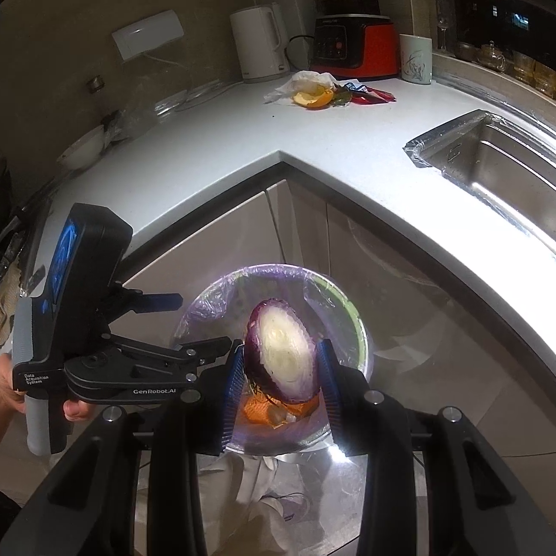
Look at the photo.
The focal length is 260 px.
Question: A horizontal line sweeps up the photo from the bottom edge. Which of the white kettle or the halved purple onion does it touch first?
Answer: the halved purple onion

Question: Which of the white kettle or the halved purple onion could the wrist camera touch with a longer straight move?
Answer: the white kettle

